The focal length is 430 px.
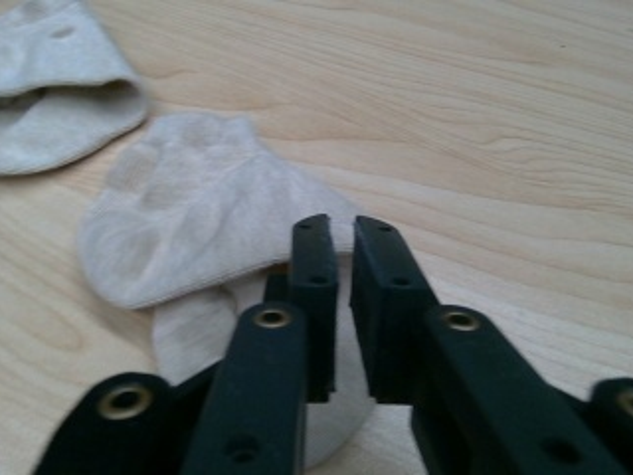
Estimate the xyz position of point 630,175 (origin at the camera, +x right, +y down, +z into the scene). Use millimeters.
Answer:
(133, -26, 185)

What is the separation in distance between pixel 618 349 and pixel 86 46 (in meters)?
0.23

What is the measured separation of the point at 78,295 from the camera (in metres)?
0.14

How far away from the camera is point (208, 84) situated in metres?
0.20

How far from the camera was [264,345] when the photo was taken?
0.211ft

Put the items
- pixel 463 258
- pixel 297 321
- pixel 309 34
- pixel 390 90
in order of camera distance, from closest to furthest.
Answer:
pixel 297 321 < pixel 463 258 < pixel 390 90 < pixel 309 34

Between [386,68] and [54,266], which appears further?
[386,68]

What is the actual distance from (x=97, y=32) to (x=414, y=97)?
0.489ft

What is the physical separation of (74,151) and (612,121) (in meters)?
0.24

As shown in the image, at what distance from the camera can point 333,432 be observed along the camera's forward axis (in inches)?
4.69

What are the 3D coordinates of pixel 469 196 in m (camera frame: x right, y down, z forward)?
(0.061, -0.016, 0.172)

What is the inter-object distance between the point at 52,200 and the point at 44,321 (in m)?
0.05

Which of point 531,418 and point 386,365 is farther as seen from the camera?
point 386,365

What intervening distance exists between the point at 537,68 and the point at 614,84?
3.9 centimetres

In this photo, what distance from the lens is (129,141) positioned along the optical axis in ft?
0.58

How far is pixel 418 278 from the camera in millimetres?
78

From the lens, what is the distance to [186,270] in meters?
0.12

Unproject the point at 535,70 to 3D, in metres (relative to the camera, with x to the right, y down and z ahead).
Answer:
(0.114, -0.087, 0.225)

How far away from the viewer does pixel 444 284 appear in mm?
148

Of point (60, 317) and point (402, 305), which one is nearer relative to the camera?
point (402, 305)

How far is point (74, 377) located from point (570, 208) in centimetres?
18.6

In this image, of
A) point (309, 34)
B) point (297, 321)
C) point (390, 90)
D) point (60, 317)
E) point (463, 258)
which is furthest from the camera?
point (309, 34)

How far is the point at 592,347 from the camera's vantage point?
0.14m
